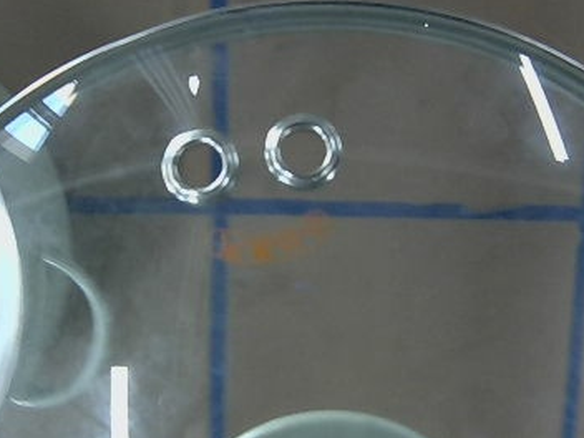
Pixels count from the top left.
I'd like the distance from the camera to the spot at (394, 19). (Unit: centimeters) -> approximately 19.4 cm
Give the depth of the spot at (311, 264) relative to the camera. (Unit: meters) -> approximately 0.440 m
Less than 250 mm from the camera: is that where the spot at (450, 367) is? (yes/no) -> no
